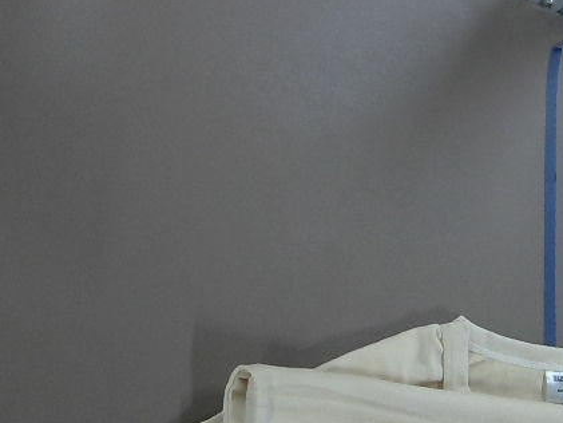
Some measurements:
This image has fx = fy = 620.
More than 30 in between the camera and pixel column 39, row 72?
no
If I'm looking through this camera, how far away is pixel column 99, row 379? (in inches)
Pixel column 99, row 379 sits about 11.1 in away.
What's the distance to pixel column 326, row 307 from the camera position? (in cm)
That's 33.4 cm.
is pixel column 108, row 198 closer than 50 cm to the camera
yes
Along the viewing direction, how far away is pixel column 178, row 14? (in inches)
Around 13.7 in.
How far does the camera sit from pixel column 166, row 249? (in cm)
31.0 cm, roughly.
